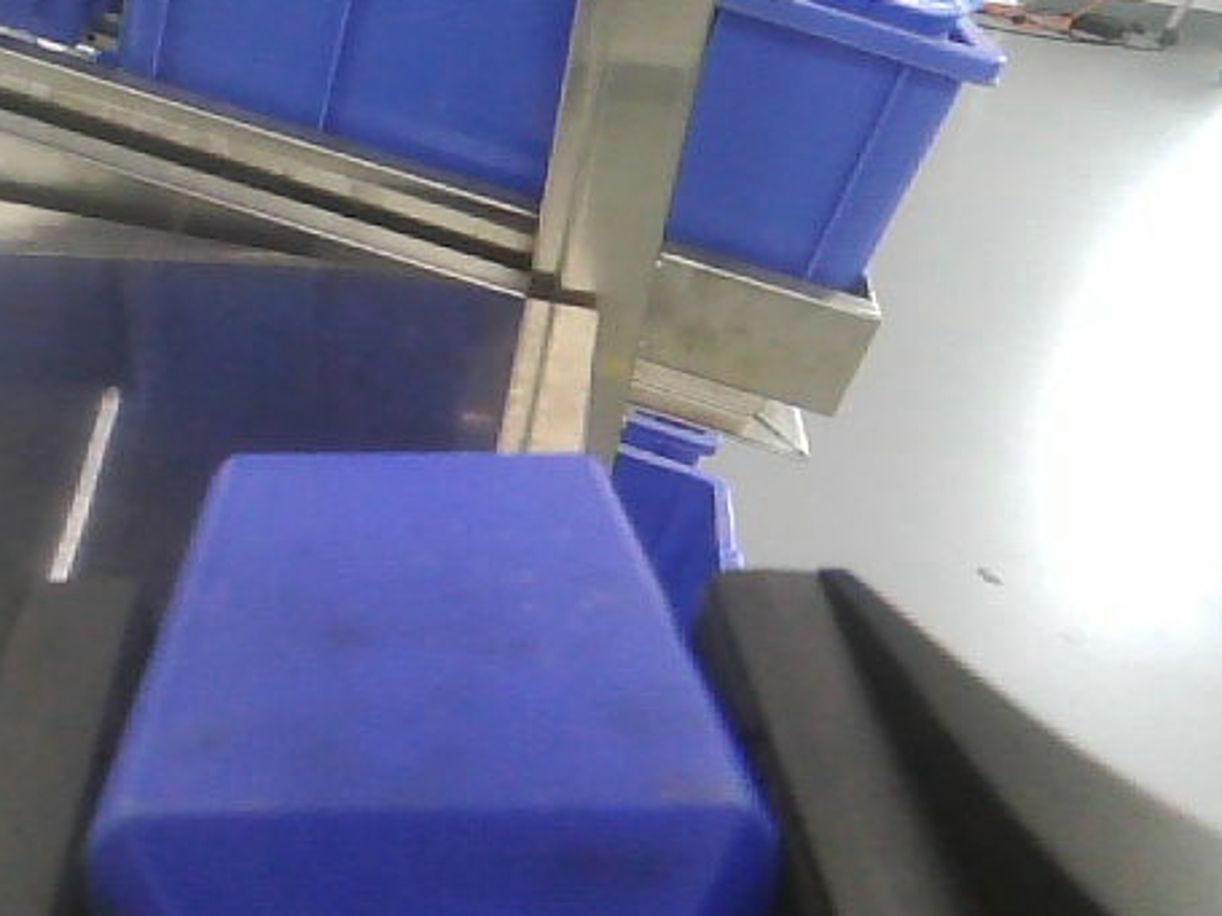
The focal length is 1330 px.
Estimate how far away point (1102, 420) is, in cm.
210.7
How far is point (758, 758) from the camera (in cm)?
8.9
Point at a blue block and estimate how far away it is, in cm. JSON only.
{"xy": [428, 750], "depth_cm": 8.2}
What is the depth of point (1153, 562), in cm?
179.4
